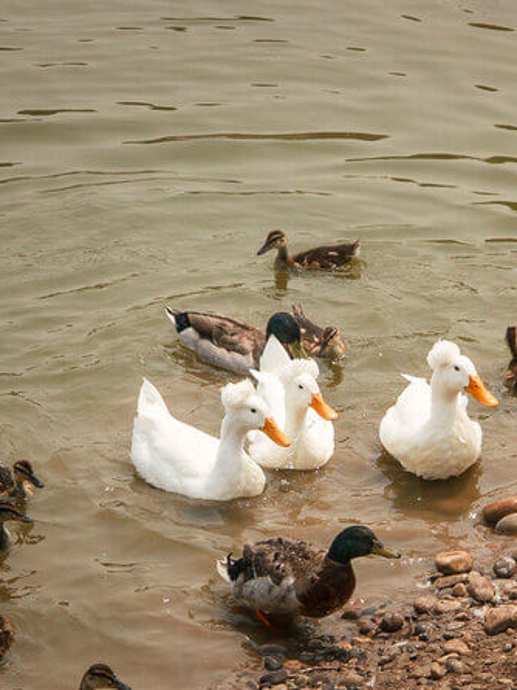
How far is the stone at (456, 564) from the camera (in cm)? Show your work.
Opposite edges: (434, 564), (472, 560)
Actual size ≈ 25.2 cm
Size in the image = √((472 − 434)² + (564 − 560)²) = 38 px
Focal length ≈ 1210 px
Depth = focal length × actual size ÷ size in the image = 1210 × 25.2 ÷ 38 = 802.4 cm
